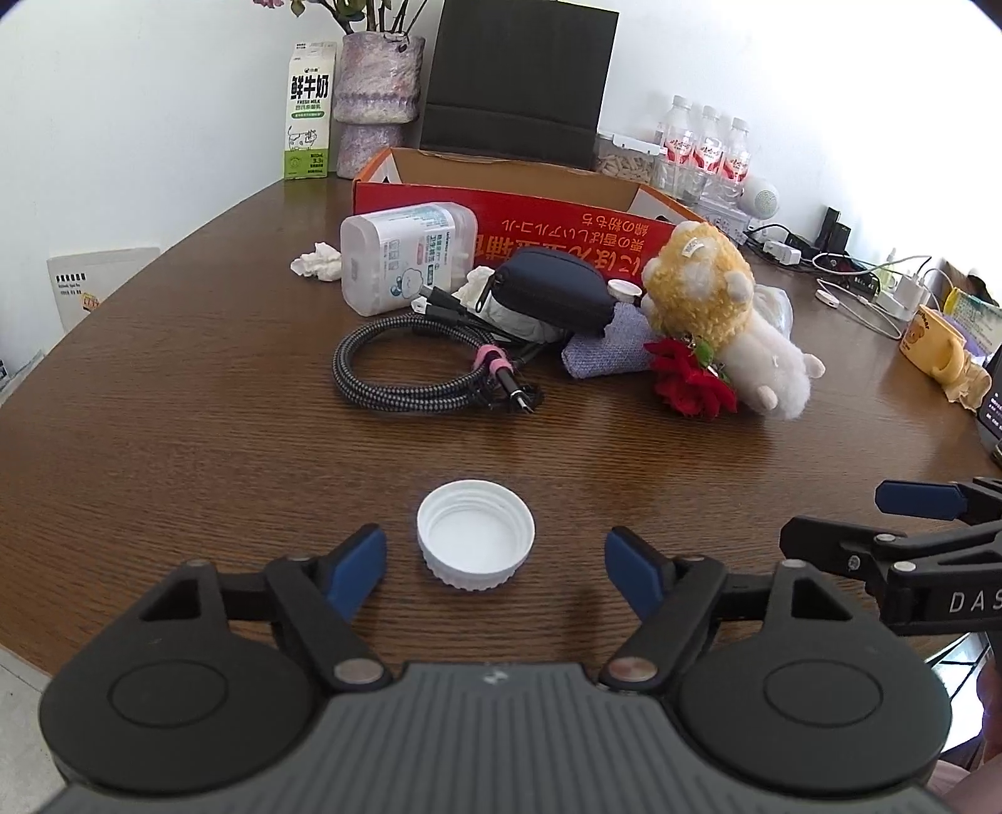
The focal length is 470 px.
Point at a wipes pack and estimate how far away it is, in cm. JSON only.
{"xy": [401, 254], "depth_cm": 27.2}
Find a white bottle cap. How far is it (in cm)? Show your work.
Pixel: (475, 534)
Edges: (458, 480), (494, 587)
Span in pixels = √((494 - 458)² + (587 - 480)²) = 113 px
Actual span ≈ 4.2 cm
Depth = focal length × actual span / span in pixels = 470 × 4.2 / 113 = 17.5 cm
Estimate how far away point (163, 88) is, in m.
0.546
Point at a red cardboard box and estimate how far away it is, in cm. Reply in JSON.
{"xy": [520, 216], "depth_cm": 34.3}
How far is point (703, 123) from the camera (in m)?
0.635
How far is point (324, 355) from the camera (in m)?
0.254
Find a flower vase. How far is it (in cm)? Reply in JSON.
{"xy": [376, 94], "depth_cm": 53.5}
